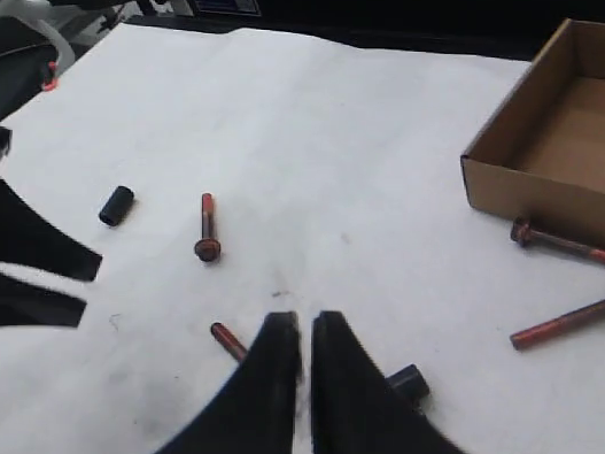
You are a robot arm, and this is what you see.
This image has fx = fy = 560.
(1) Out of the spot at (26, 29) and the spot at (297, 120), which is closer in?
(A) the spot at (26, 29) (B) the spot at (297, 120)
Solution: B
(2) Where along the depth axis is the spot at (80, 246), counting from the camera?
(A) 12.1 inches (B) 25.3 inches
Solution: A
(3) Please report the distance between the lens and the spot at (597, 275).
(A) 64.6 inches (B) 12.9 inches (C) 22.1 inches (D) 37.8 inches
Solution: B
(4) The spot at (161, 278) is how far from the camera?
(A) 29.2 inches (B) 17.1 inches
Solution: B
